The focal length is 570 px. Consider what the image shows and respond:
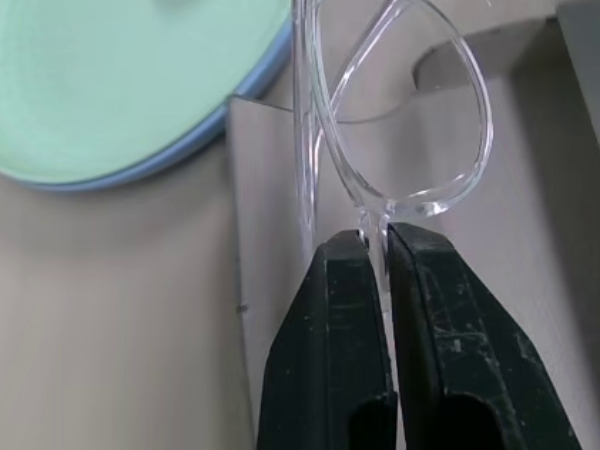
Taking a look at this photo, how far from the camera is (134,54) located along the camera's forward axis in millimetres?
231

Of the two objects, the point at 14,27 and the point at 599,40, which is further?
the point at 14,27

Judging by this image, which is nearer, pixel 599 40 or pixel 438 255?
pixel 438 255

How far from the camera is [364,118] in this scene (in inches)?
7.39

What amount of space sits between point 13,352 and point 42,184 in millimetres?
72

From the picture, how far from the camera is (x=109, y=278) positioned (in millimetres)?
218

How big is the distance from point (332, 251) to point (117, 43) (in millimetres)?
192

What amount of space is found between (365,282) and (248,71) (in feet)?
0.436

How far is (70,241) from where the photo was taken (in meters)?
0.231

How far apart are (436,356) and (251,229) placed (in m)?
0.090

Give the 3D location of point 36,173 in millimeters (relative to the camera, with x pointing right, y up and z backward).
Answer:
(-102, 20, -219)

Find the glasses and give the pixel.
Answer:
[375,111]

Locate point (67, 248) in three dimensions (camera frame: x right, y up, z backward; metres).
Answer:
(-0.094, -0.009, -0.230)

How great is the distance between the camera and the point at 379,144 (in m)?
0.181

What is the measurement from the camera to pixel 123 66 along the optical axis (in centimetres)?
23.1

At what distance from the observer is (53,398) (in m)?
0.217

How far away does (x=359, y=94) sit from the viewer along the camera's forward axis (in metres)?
0.189

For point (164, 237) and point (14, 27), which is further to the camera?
point (14, 27)
